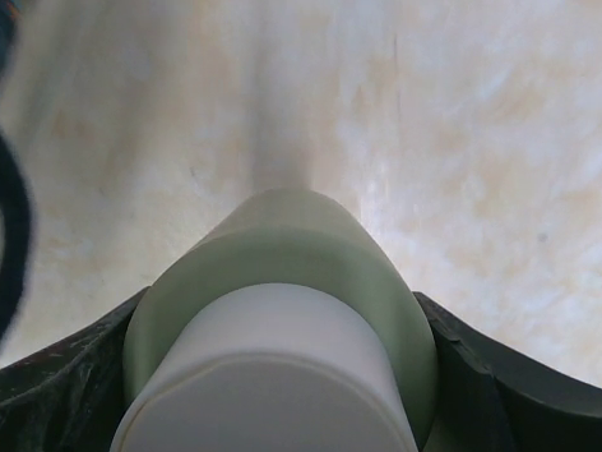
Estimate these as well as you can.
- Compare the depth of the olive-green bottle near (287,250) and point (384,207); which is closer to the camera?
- The olive-green bottle near (287,250)
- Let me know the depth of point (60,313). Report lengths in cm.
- Approximately 30.2 cm
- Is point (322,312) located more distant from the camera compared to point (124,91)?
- No
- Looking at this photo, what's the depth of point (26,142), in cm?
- Approximately 28.1 cm
